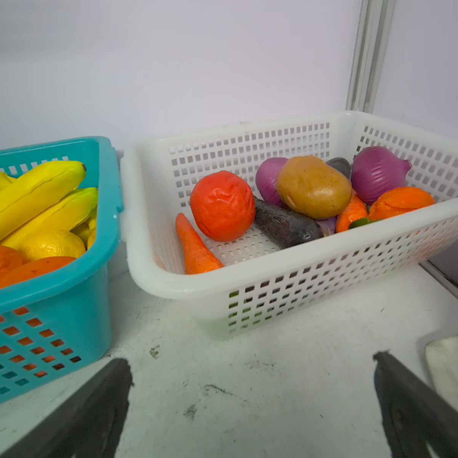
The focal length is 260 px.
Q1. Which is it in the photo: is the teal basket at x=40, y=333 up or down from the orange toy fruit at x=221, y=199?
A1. Down.

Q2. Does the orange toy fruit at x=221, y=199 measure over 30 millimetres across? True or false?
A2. True.

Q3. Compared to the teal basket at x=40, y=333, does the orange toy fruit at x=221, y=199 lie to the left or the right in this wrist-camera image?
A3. Right.

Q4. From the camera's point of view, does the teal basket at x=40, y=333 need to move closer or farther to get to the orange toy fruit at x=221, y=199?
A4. Farther.

